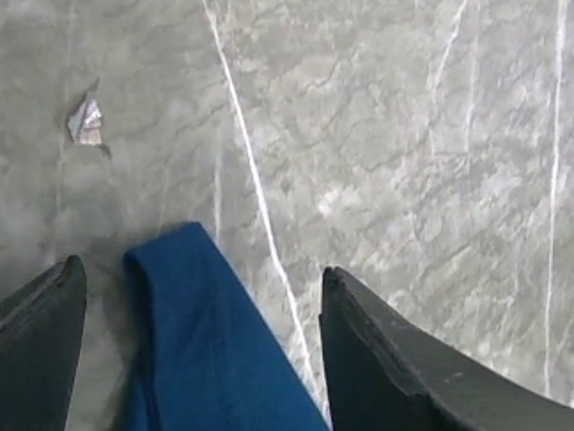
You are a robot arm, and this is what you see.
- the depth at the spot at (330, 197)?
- The camera is 21.9 centimetres from the spot at (330, 197).
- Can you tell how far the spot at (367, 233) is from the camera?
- Estimated at 23.3 centimetres.
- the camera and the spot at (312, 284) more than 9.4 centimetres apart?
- Yes.
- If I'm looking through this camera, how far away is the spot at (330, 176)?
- Its depth is about 21.8 centimetres.
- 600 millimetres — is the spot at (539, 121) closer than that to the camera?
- Yes.
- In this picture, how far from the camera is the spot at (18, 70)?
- I'd estimate 14.5 centimetres.
